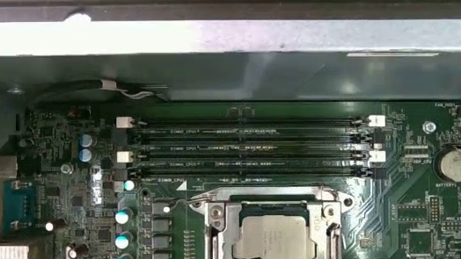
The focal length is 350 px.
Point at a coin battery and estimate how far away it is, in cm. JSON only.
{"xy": [452, 164], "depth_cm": 21.1}
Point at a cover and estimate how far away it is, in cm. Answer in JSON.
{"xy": [214, 230], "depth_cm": 21.3}
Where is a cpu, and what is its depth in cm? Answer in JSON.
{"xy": [278, 240], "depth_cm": 20.7}
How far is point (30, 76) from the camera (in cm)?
14.6
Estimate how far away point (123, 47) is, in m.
0.071
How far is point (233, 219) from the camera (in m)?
0.208
